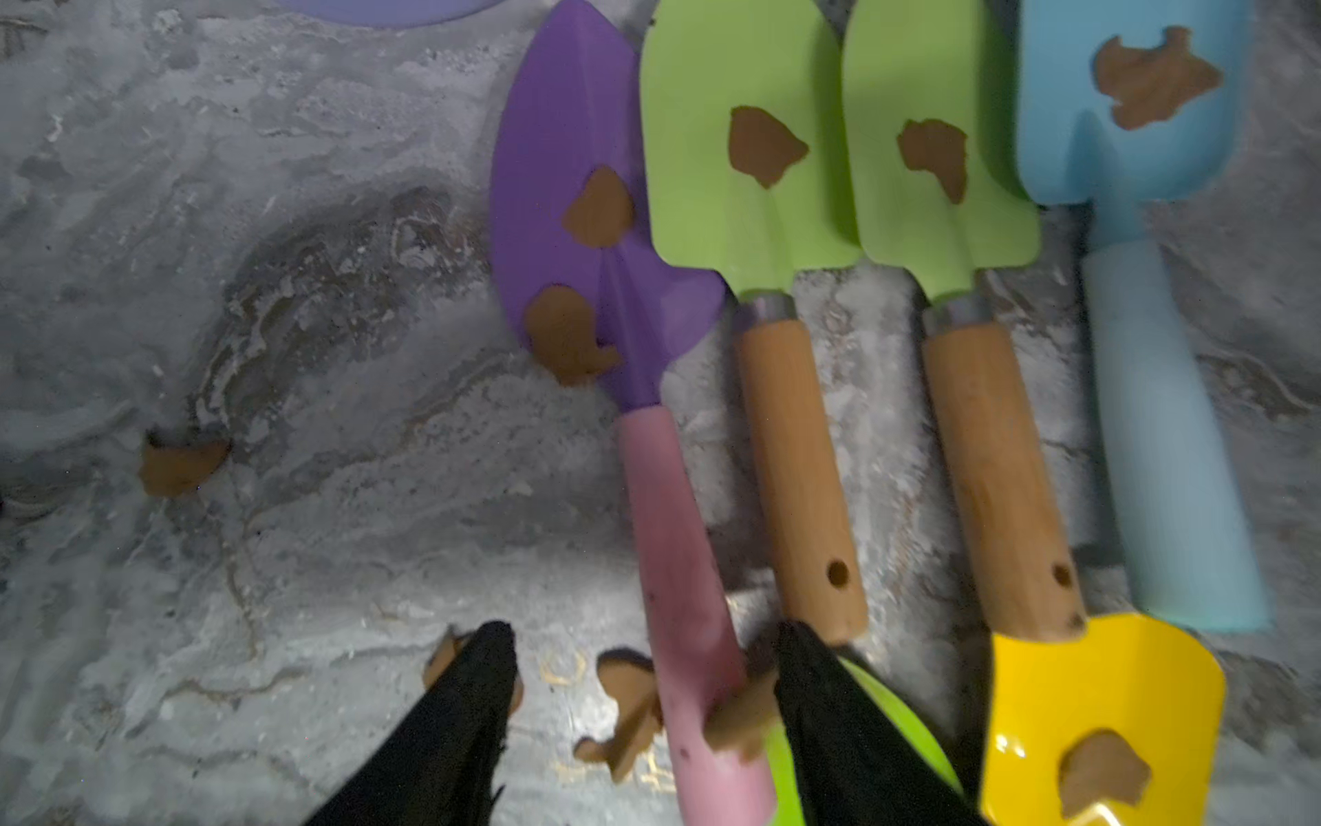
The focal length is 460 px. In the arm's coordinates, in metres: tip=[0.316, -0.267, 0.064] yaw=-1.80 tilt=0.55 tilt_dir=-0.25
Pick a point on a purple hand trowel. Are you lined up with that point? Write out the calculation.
Purple hand trowel: pixel (551, 152)
Spot straight below the gripper: (650, 603)
Gap right in the picture ≈ -0.029 m
Gap up in the picture ≈ 0.122 m
Picture right, in the arm's axes = (cos(yaw), sin(yaw)) = (cos(-1.80), sin(-1.80)) = (-0.227, -0.974)
Picture up, in the arm's axes = (-sin(yaw), cos(yaw)) = (0.974, -0.227)
Move = gap right * picture right + gap up * picture up = -0.029 * (-0.227, -0.974) + 0.122 * (0.974, -0.227) = (0.125, 0.001) m
Target = tip + move = (0.316, -0.267) + (0.125, 0.001) = (0.441, -0.266) m
Length of the move = sqrt(0.125^2 + 0.001^2) = 0.125 m
Lined up (within 0.02 m)? 0.125 >= 0.02, so no
